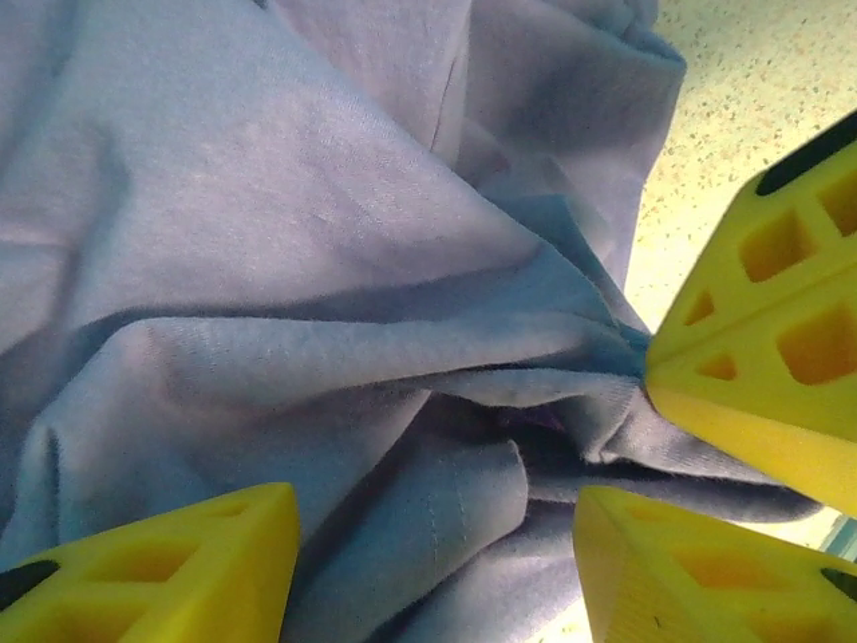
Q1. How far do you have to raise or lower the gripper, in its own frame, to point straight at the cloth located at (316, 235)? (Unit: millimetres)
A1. Up: 35 mm.

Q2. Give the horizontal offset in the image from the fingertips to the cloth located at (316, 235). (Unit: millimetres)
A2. Left: 28 mm.

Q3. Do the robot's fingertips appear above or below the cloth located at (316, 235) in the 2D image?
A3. Below.

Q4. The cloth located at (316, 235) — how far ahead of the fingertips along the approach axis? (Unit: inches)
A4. Approx. 1.9 in.

